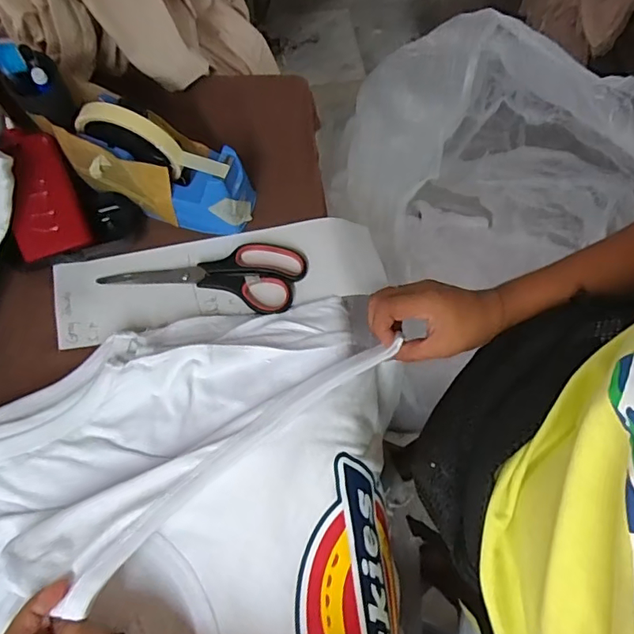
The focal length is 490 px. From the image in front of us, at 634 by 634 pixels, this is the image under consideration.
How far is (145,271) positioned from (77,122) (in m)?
0.133

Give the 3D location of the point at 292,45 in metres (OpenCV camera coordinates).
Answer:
(-0.069, -0.757, 1.380)

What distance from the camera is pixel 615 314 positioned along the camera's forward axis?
34.6cm

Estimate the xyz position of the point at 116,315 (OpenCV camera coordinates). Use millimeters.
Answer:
(-179, -1, 442)

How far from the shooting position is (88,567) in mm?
319

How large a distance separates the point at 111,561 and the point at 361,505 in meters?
0.183

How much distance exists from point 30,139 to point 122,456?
277 millimetres

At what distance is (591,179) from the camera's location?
707 mm

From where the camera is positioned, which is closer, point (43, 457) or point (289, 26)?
point (43, 457)

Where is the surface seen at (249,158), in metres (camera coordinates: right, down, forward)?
(-0.067, -0.157, 0.492)

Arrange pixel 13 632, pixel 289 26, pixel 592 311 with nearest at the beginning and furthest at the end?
pixel 13 632 < pixel 592 311 < pixel 289 26

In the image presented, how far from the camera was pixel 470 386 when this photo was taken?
389 millimetres

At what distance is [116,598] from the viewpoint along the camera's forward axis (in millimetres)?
348

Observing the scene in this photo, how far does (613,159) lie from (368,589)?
28.06 inches

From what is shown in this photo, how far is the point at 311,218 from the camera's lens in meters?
0.474

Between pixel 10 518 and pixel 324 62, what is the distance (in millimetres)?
1387

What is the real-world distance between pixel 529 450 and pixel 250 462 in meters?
0.198

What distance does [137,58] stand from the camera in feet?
1.479

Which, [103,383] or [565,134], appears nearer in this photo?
[103,383]

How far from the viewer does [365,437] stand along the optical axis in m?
0.419

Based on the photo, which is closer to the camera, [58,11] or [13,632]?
[13,632]

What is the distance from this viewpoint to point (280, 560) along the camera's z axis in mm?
364

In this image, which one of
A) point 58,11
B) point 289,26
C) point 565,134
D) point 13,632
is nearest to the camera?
point 13,632
